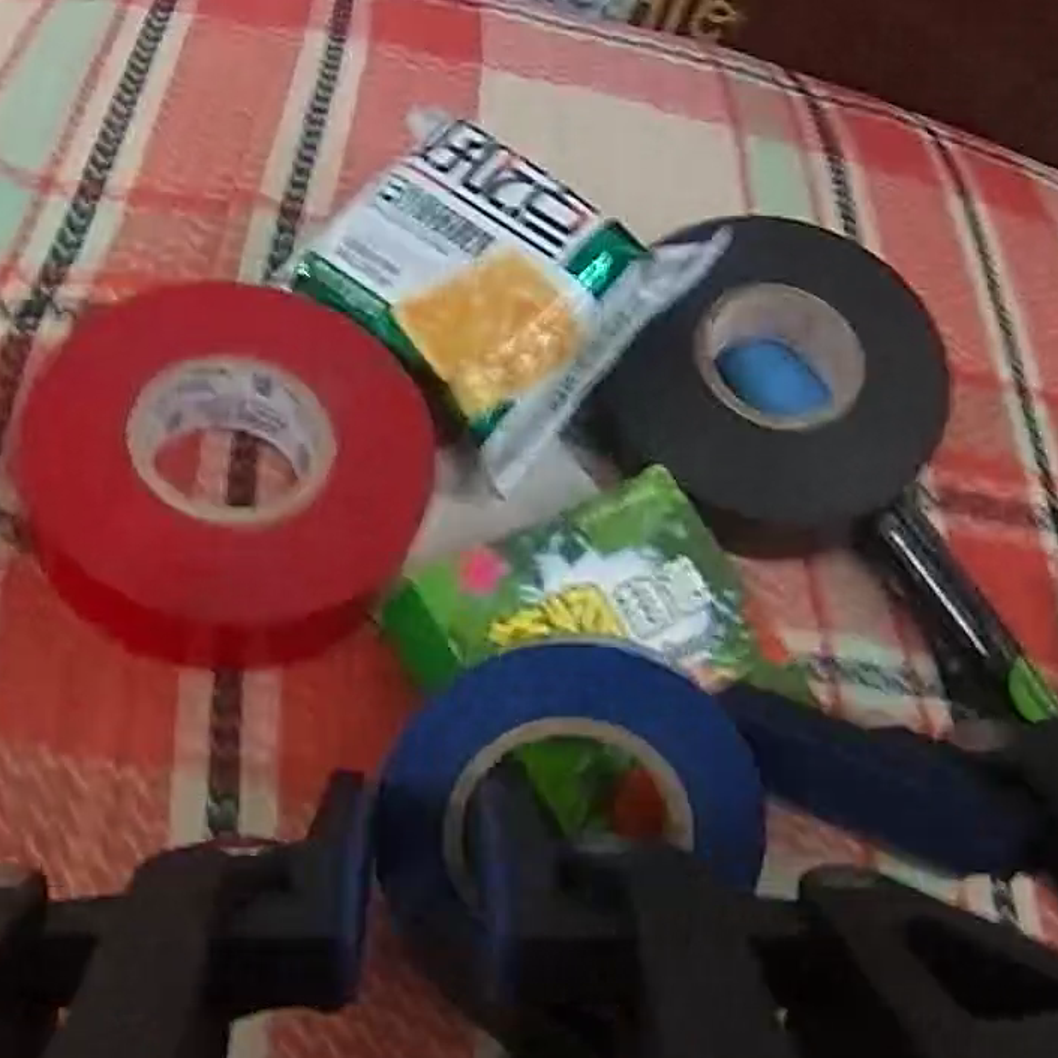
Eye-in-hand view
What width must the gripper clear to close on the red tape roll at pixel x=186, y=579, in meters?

0.072 m

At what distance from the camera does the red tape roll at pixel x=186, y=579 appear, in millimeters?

176 mm

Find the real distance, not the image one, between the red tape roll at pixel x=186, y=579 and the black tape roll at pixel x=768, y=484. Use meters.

0.113 m

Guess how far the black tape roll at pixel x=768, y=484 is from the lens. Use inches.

8.4 in

